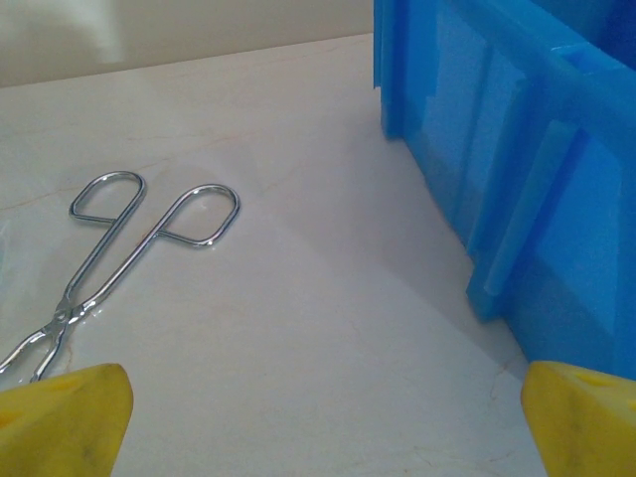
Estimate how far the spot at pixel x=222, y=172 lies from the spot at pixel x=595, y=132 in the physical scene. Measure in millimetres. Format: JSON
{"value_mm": 209}
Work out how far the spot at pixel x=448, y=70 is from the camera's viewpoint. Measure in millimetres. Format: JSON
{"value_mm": 160}
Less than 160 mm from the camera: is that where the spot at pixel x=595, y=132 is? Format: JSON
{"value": true}
